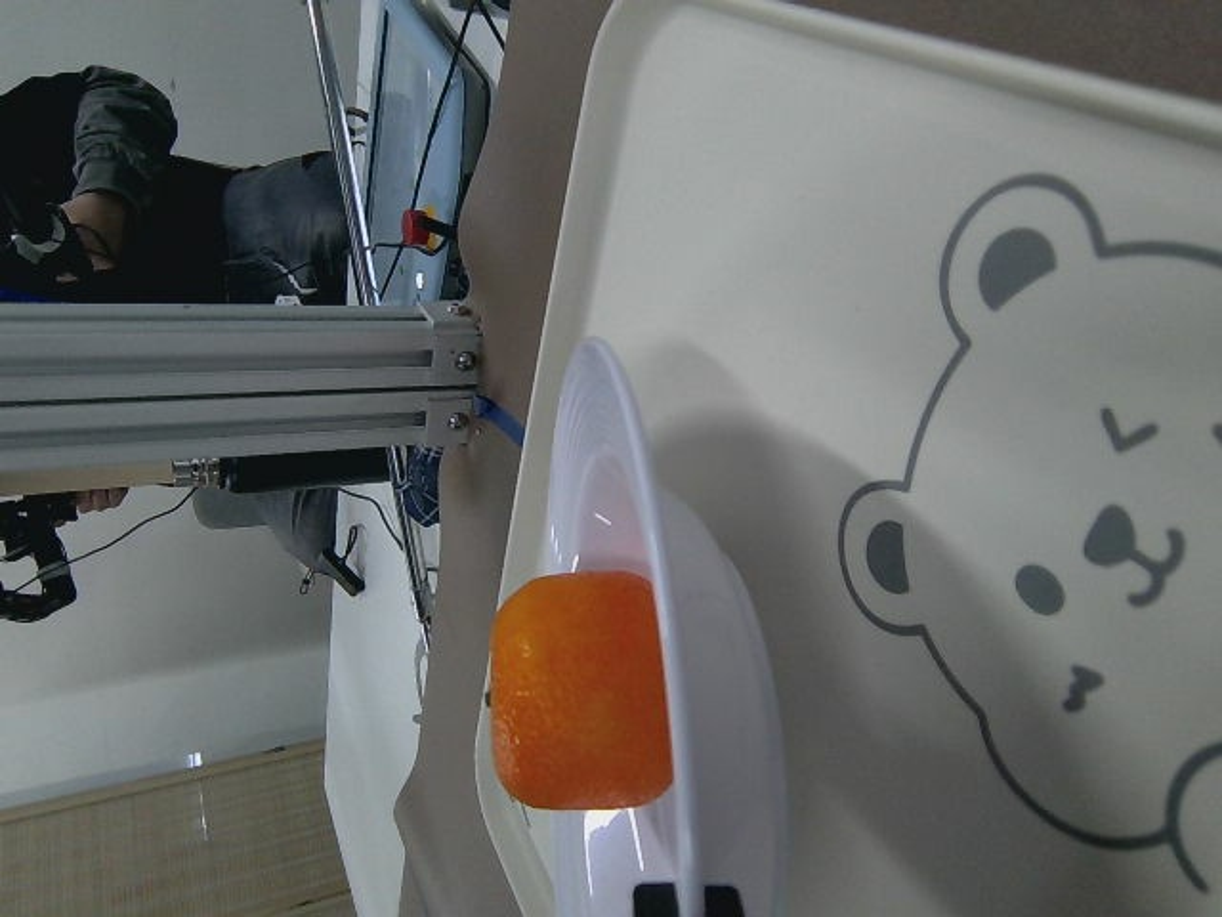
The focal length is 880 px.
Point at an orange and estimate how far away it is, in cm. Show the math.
Location: (577, 690)
Endpoints: (564, 573), (588, 809)
Span in pixels = sqrt((588 - 564)^2 + (809 - 573)^2) = 237 px
Real span: about 5.6 cm
Depth = focal length * real span / span in pixels = 880 * 5.6 / 237 = 20.8 cm
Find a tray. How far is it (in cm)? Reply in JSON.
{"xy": [860, 251], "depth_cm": 20.7}
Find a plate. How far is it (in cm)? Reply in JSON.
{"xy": [716, 652], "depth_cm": 16.8}
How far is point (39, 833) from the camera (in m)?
1.980
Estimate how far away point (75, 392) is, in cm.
35.4
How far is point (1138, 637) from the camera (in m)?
0.155
